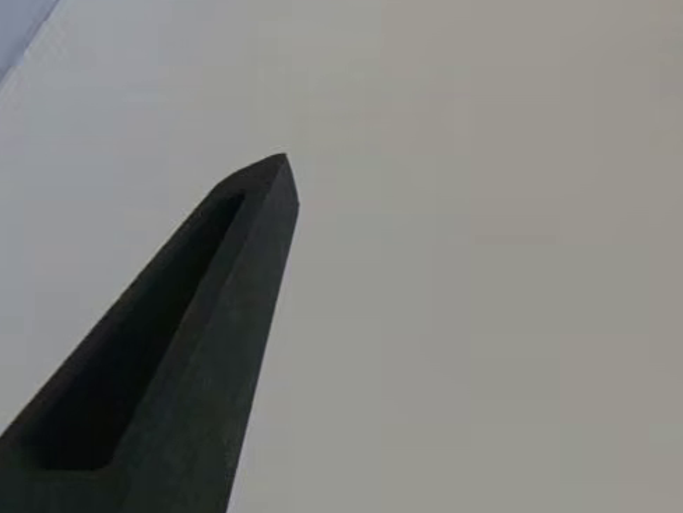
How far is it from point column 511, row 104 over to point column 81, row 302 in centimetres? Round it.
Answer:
19
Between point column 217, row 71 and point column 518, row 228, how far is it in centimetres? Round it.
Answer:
21
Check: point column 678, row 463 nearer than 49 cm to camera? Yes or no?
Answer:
Yes
